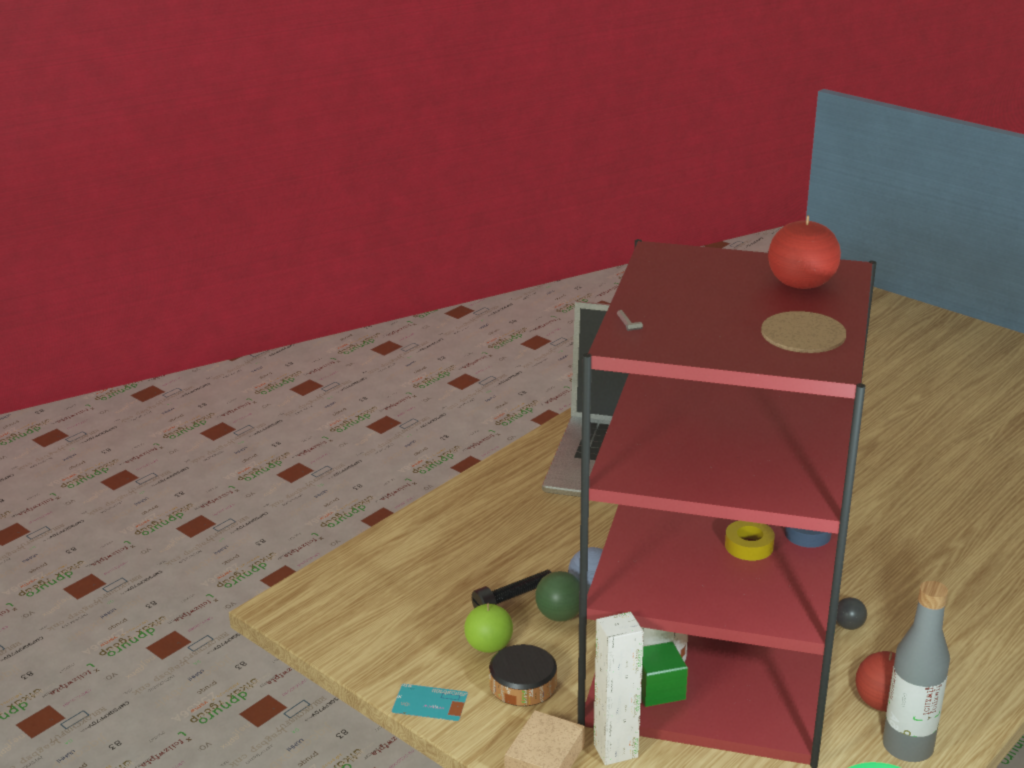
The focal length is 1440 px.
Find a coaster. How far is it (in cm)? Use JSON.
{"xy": [803, 332], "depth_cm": 153.4}
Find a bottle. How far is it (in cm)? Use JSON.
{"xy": [919, 680], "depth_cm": 163.5}
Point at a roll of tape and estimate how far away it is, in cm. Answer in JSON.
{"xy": [749, 547], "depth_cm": 173.2}
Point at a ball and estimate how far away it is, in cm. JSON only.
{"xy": [851, 613], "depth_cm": 188.2}
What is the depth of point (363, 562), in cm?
204.9
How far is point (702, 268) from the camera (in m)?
1.687
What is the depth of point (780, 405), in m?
1.736
